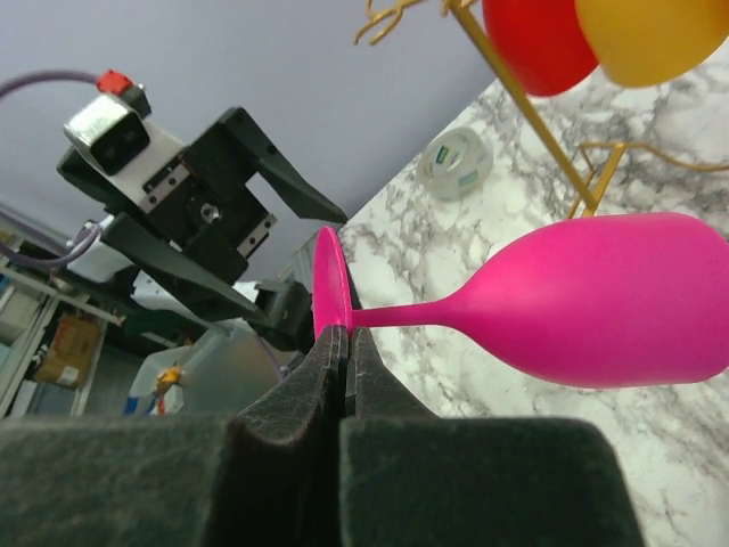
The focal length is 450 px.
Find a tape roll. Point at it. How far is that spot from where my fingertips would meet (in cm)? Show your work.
Where the fingertips would meet: at (350, 335), depth ≈ 14.9 cm
Tape roll: at (439, 173), depth ≈ 70.6 cm
Ahead = object depth - fingertip depth = 70.6 - 14.9 = 55.7 cm
Right of the fingertips ≈ 11.8 cm
Down from the fingertips ≈ -18.2 cm
Straight-line distance = √(ahead² + right² + down²) = √(55.7² + 11.8² + (-18.2)²) = 59.8 cm
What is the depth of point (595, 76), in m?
0.598
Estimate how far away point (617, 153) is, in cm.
45.4
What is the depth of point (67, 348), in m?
2.285
